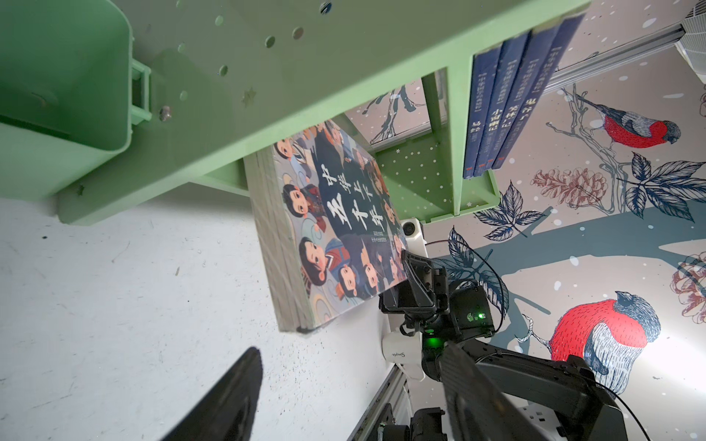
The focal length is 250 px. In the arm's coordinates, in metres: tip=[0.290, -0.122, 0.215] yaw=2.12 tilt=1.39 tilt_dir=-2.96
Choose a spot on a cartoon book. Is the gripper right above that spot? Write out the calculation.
Cartoon book: at (327, 222)
Going straight down, the gripper lands at: (67, 395)
Offset right in the image ≈ 0.028 m
Offset up in the image ≈ 0.091 m
Image right, in the arm's axes = (cos(yaw), sin(yaw)) = (cos(2.12), sin(2.12)) = (-0.522, 0.853)
Image up, in the arm's axes = (-sin(yaw), cos(yaw)) = (-0.853, -0.522)
Move = offset right * image right + offset up * image up = 0.028 * (-0.522, 0.853) + 0.091 * (-0.853, -0.522) = (-0.092, -0.024) m
Target = tip + move = (0.290, -0.122) + (-0.092, -0.024) = (0.198, -0.146) m
Length of the move = sqrt((-0.092)^2 + (-0.024)^2) = 0.095 m
Lined up (within 0.02 m)? 0.095 >= 0.02, so no
